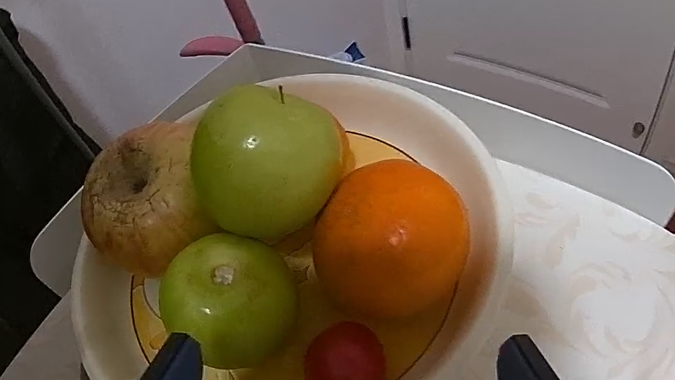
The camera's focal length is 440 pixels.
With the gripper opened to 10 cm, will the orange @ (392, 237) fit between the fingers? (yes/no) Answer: yes
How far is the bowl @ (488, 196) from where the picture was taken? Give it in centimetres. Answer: around 17.0 cm
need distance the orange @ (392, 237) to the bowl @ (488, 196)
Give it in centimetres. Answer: around 5.3 cm
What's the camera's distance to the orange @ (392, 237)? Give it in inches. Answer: around 5.6 in
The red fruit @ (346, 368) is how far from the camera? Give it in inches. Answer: around 5.4 in
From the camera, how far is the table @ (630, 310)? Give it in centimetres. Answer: around 15.7 cm
